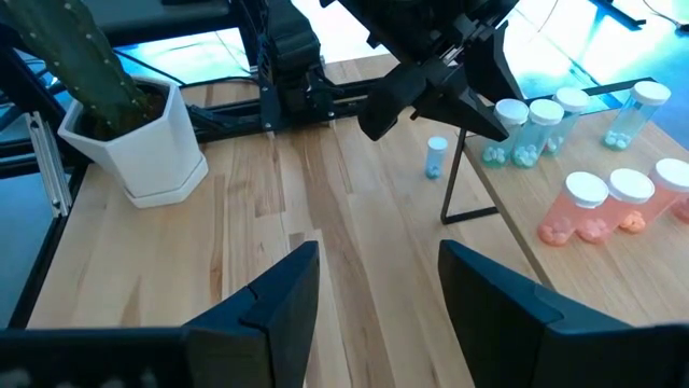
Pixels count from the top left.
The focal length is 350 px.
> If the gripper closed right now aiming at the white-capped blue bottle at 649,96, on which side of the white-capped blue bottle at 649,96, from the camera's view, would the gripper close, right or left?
left
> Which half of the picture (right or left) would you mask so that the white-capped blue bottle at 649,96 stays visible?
left
